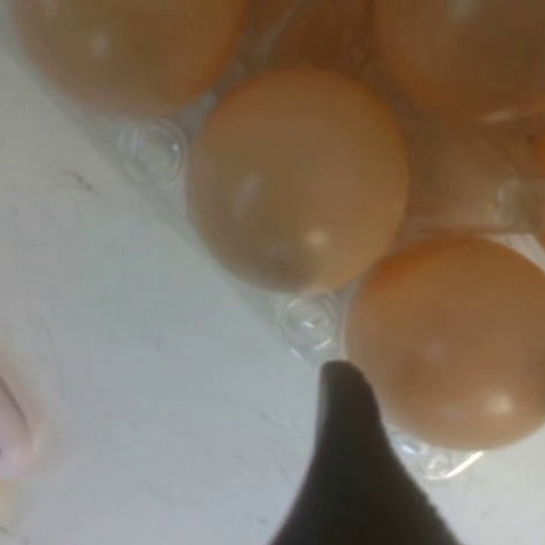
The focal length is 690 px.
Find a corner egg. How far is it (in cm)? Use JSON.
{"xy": [462, 342], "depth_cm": 13.0}
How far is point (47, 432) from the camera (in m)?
0.208
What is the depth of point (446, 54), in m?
0.126
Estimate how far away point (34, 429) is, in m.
0.208
